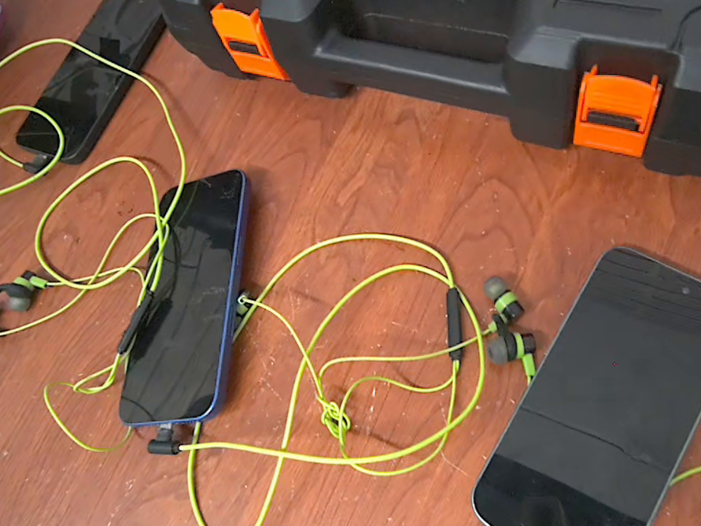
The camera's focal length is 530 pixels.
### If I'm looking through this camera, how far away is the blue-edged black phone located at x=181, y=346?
I'd say 297 mm.

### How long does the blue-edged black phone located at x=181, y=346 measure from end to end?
142 mm, roughly.

